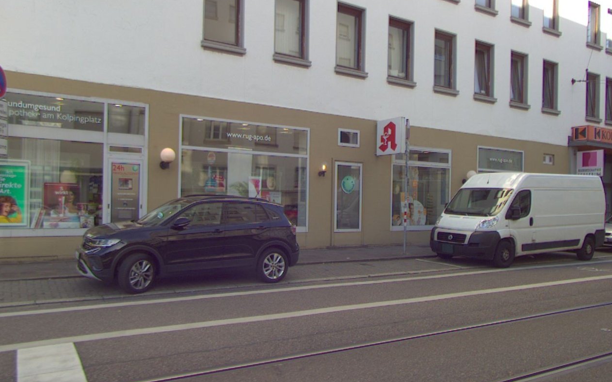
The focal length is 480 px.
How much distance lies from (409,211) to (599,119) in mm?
12203

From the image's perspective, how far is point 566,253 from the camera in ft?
48.1

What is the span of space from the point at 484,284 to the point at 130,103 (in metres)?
9.04

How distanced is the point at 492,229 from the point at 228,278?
6.94 meters

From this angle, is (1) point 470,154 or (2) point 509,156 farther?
(2) point 509,156

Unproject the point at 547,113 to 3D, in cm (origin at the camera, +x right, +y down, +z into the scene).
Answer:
(1015, -313, 2058)

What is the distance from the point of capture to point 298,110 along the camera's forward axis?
13871mm

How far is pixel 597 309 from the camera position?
7031mm

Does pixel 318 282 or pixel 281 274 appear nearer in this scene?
pixel 318 282

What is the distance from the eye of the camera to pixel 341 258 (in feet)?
39.0

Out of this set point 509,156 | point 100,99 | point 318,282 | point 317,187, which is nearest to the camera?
point 318,282

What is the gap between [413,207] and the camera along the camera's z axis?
668 inches

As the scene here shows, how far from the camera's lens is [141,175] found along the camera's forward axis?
11.5 metres

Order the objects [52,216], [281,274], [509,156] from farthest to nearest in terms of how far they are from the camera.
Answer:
[509,156]
[52,216]
[281,274]

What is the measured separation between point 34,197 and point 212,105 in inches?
185

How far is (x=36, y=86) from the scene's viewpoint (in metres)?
10.3

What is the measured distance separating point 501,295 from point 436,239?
4.96 meters

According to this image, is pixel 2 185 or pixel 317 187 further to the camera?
pixel 317 187

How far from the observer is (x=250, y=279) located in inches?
357

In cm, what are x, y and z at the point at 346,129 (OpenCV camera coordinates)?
(133, -195, 1582)

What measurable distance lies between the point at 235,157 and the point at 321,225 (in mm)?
3220

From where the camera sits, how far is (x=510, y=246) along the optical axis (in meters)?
12.6

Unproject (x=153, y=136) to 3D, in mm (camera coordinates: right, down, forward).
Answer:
(-3736, -1288, 11640)
